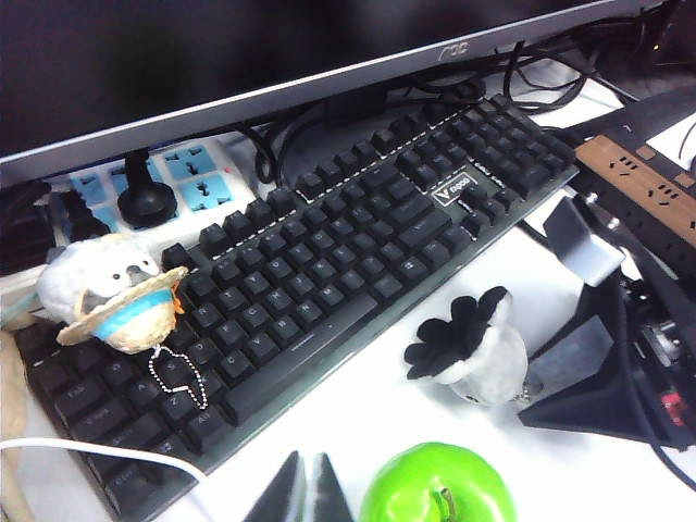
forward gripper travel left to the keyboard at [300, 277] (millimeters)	223
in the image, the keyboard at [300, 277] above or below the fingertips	above
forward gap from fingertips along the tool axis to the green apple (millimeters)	90
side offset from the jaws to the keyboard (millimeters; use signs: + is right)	-31
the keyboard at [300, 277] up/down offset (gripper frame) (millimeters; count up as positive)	-92
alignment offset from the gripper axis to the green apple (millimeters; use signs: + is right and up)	(44, -125)
